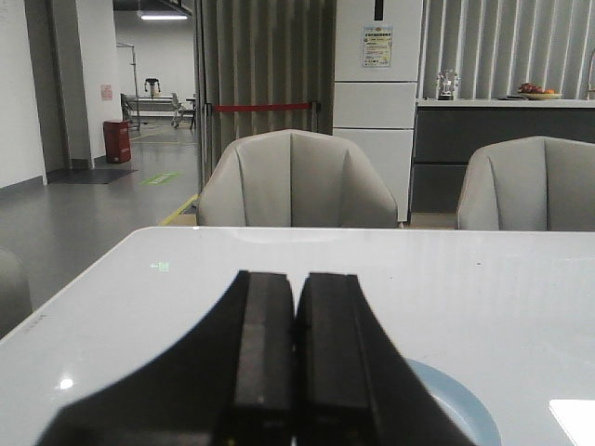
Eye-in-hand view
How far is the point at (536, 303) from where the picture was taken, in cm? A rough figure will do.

About 60 centimetres.

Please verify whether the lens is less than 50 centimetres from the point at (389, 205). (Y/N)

N

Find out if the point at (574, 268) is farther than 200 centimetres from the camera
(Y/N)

N

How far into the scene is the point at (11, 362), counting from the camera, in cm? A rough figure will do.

47 centimetres from the camera.

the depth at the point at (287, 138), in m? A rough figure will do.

Around 1.20 metres.

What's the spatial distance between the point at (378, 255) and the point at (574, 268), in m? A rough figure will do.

About 0.30 metres apart.

